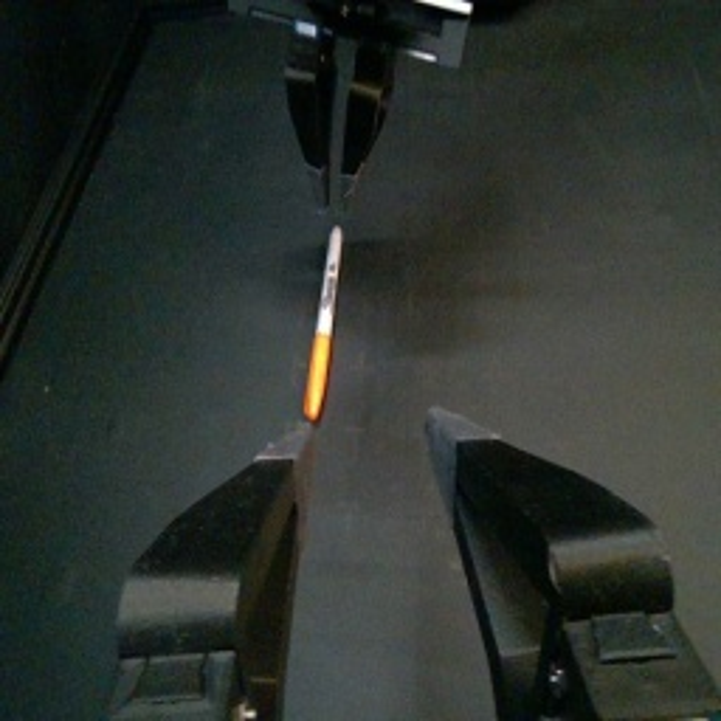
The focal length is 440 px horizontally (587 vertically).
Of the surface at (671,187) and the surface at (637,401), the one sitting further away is the surface at (671,187).
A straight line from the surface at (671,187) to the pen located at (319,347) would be 31 centimeters long.
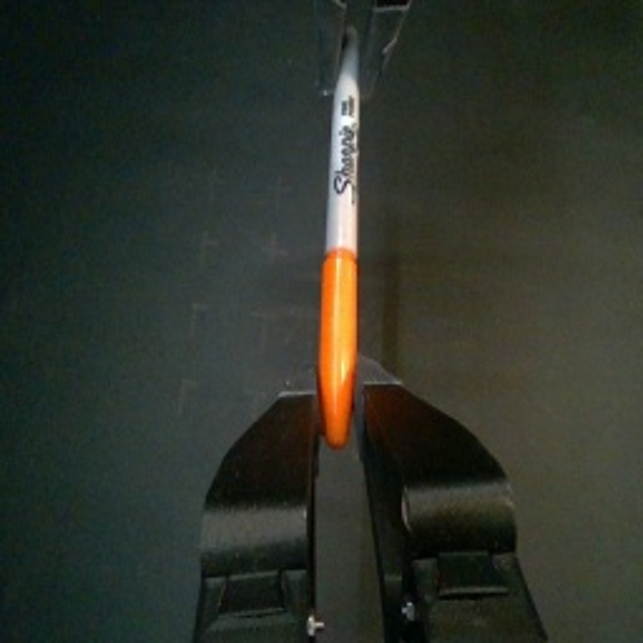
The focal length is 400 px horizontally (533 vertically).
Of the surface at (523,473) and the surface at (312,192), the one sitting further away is the surface at (312,192).
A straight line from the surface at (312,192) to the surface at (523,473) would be 20 centimeters long.
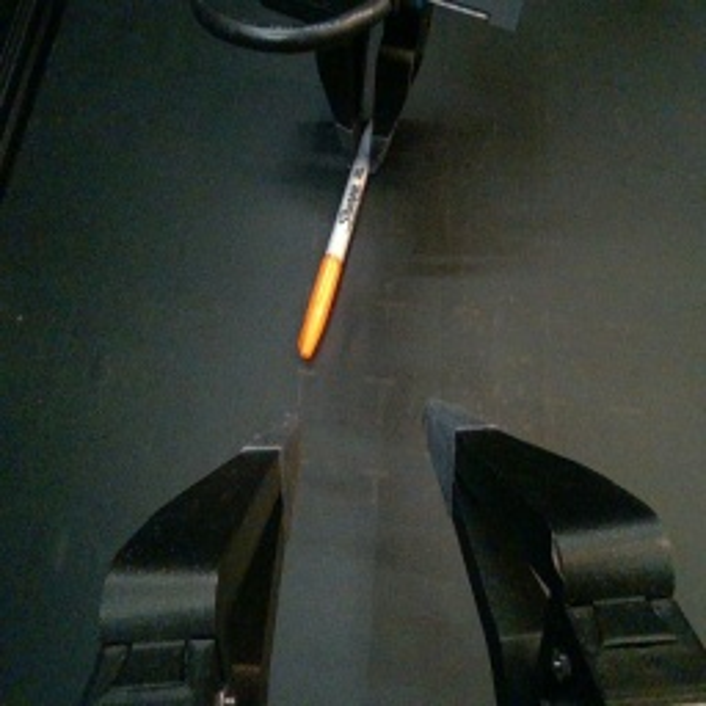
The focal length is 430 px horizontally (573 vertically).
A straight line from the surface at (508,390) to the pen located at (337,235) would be 13 centimeters long.
